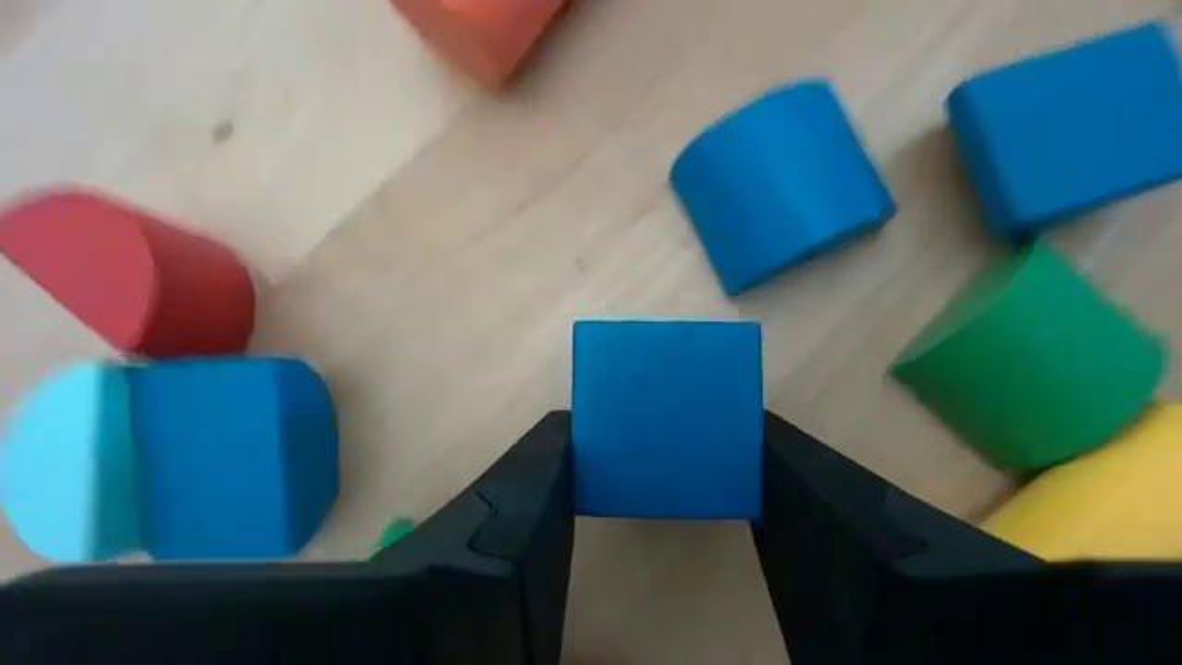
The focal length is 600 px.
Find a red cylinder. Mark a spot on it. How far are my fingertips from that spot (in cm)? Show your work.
Where the fingertips would meet: pixel (651, 443), depth ≈ 11.0 cm
Red cylinder: pixel (139, 278), depth ≈ 10.7 cm
Ahead = object depth - fingertip depth = 10.7 - 11.0 = -0.3 cm
Right of the fingertips ≈ -9.3 cm
Down from the fingertips ≈ -3.0 cm
Total distance = sqrt(ahead^2 + right^2 + down^2) = sqrt((-0.3)^2 + (-9.3)^2 + (-3.0)^2) = 9.8 cm
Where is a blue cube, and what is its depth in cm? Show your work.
Position in the image: (665, 396)
Edge pixels: (667, 322), (667, 518)
Apparent size = 518 - 322 = 196 px
Physical size ≈ 3.0 cm
Distance = focal length * physical size / apparent size = 600 * 3.0 / 196 = 9.2 cm
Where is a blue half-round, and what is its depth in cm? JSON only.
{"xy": [780, 183], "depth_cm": 11.1}
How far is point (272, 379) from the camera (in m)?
0.111
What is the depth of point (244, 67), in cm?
14.1
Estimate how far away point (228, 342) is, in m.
0.128
